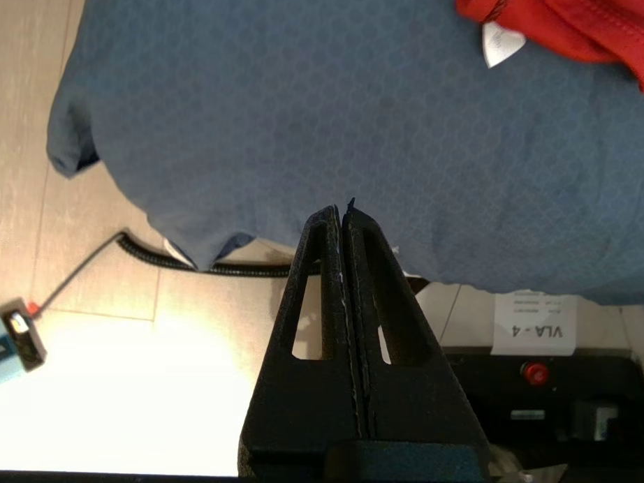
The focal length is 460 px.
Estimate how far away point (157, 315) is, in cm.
74.8
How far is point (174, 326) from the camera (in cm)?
75.0
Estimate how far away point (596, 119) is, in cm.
20.2
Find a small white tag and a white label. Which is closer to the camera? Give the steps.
Small white tag: at (503, 40), depth ≈ 18.1 cm
White label: at (533, 330), depth ≈ 52.8 cm
Compare the depths: 18.1 < 52.8
Closer to the camera: small white tag
